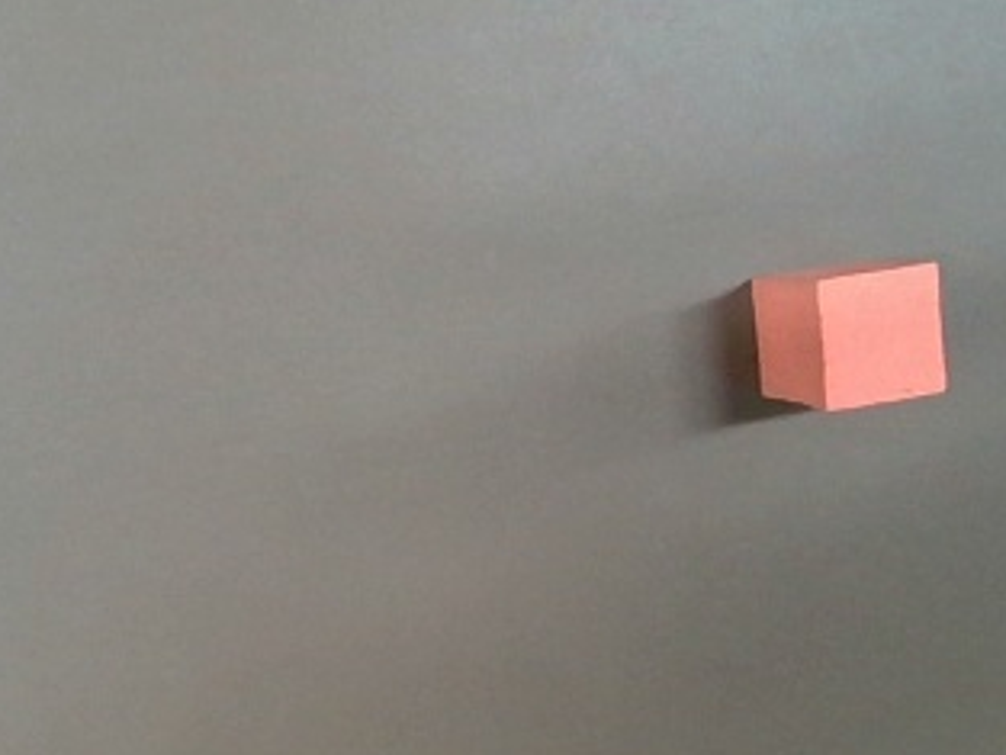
The span of the orange block from edge to edge is 7.8 centimeters.
